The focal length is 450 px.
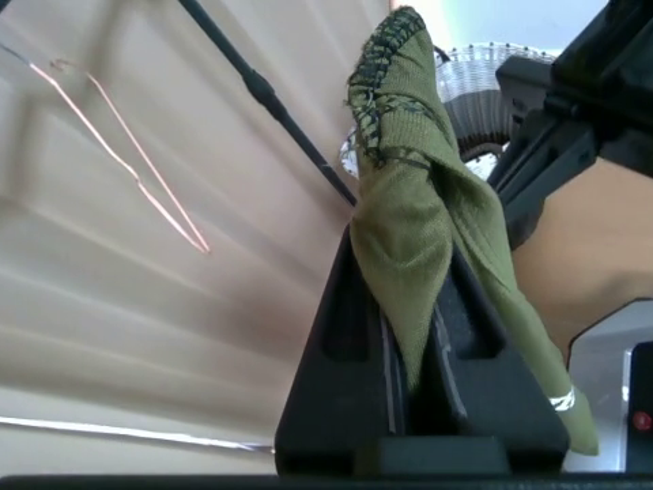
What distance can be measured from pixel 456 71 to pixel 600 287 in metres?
0.70

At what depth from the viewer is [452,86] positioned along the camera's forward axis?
120.2 cm

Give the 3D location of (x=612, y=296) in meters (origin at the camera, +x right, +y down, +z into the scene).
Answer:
(0.741, 0.132, 1.086)

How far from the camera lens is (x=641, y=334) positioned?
766 mm

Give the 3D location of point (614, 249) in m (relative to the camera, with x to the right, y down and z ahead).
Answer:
(0.783, 0.013, 1.142)

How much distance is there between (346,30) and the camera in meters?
1.27

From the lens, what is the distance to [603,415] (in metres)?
0.78

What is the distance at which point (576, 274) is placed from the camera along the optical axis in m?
1.16

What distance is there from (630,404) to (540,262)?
0.53 metres

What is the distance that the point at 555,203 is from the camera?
4.170 feet

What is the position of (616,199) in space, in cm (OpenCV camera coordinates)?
(82.8, -13.0, 119.6)

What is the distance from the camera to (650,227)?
3.682 ft

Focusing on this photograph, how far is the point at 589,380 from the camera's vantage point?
801 mm

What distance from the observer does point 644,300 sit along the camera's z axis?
0.82m
